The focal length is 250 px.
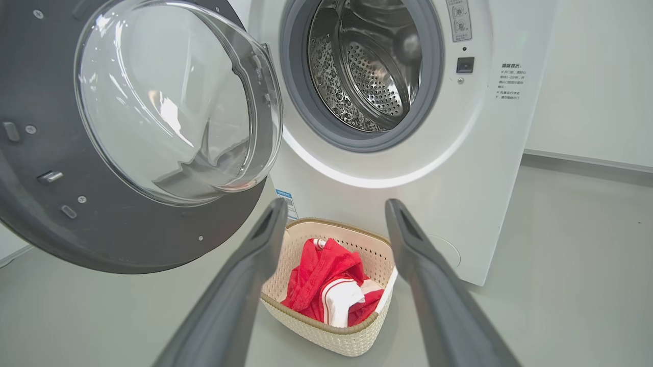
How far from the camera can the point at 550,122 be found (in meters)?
0.798

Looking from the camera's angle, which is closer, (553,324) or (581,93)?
(553,324)

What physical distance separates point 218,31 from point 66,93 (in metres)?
0.192

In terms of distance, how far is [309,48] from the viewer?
1.627 ft

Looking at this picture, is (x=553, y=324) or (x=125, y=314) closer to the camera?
(x=553, y=324)

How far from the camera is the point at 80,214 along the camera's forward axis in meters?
0.230

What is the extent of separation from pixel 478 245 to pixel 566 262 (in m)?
0.297

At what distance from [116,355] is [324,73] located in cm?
76.4

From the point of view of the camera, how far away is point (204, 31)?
0.317 metres

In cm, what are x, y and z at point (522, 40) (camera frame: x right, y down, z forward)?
(23.4, -16.7, 28.3)

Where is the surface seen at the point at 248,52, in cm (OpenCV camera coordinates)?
(-11.3, -19.7, 38.0)

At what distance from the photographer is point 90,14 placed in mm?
225

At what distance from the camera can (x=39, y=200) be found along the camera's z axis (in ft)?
0.657

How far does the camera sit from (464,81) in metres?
0.354

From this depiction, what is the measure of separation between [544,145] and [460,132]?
2.338 feet

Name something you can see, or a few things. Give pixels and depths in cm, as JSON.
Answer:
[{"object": "basket", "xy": [331, 339], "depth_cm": 41.3}]

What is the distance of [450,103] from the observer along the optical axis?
381 millimetres

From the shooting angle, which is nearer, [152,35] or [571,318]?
[152,35]
